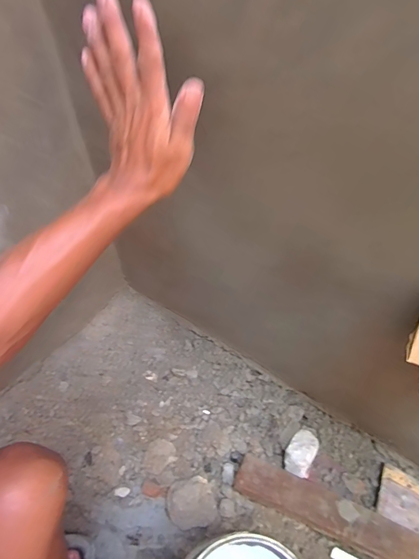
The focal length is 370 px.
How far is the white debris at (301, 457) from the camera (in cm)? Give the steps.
Endpoints: (309, 430), (292, 474)
Actual size ~ 8.9 cm
Apparent size = sqrt((309 - 292)**2 + (474 - 430)**2) = 47 px
Depth = focal length * actual size / apparent size = 370 * 8.9 / 47 = 70.1 cm
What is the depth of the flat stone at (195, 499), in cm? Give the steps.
Endpoints: (192, 477), (192, 528)
Actual size ~ 9.0 cm
Apparent size = 528 - 477 = 51 px
Depth = focal length * actual size / apparent size = 370 * 9.0 / 51 = 65.3 cm
